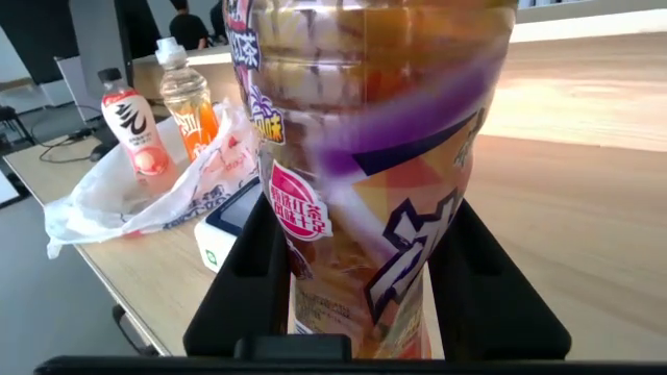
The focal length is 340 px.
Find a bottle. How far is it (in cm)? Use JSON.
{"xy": [126, 108], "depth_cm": 53.6}
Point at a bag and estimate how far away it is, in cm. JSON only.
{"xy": [107, 209], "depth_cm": 52.7}
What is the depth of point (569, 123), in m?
0.465
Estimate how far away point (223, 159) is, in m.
0.532
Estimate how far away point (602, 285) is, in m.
0.278
